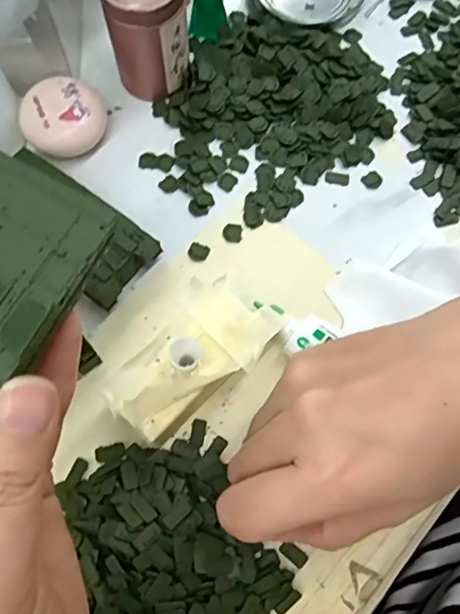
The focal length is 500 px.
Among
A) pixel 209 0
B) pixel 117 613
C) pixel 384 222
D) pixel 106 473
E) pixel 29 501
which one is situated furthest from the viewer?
pixel 209 0

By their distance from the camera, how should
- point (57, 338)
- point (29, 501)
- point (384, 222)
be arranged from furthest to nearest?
1. point (384, 222)
2. point (57, 338)
3. point (29, 501)

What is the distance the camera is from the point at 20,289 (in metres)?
0.138

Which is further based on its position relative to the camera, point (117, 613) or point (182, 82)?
point (182, 82)

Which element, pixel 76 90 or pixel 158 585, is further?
pixel 76 90

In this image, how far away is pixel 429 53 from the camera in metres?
0.337

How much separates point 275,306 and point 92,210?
5.26 inches

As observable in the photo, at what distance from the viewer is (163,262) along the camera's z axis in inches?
11.28

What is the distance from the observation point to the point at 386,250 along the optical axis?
0.282 metres

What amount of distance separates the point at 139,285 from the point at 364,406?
0.524ft

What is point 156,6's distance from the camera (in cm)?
26.7

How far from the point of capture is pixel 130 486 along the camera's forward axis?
23.8 cm

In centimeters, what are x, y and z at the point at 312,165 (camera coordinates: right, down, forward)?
(4.9, -8.3, 30.4)

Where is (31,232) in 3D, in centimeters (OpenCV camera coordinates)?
(-5.7, -2.1, 14.6)

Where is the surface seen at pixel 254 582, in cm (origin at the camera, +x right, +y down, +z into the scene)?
(1.2, 12.9, 22.3)

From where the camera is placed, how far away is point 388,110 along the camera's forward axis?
32.2cm

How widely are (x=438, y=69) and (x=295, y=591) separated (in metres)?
0.319

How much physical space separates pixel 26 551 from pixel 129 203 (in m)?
0.216

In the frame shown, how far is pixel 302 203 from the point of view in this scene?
0.302 m

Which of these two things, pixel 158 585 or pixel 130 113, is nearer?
pixel 158 585

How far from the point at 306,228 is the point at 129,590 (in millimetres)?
211

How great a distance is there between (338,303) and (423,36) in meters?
0.200

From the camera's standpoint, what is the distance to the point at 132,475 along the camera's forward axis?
0.793 ft
